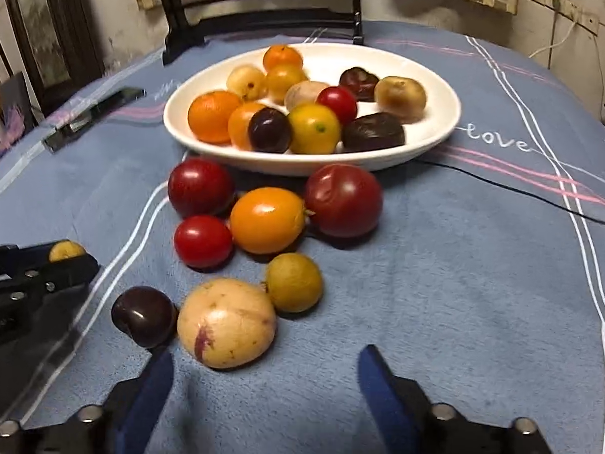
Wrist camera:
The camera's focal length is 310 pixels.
direct distance the white oval plate at (326,59)–the large pale yellow fruit at (227,319) = 325 mm
gripper opening for the red tomato at (202,240) = 31 mm
straight-line distance the small yellow fruit at (65,249) to the red tomato at (202,240) = 97 mm
depth of the large pale yellow fruit at (227,319) = 115 mm
